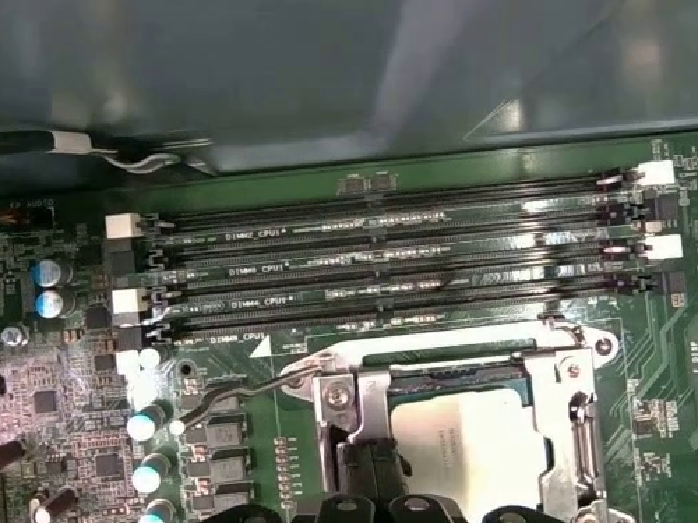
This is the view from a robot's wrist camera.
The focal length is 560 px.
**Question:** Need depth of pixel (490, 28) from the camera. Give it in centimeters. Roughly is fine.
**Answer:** I'd estimate 8 centimeters.

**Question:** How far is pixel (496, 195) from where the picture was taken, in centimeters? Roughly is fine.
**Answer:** Maybe 17 centimeters.

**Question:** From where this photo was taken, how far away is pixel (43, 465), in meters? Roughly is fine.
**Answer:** I'd say 0.17 meters.

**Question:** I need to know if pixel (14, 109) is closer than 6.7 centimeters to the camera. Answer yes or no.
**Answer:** No

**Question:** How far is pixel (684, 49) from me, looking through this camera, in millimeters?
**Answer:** About 99 millimeters from the camera.

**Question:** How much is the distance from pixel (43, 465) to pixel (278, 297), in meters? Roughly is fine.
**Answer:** roughly 0.09 meters

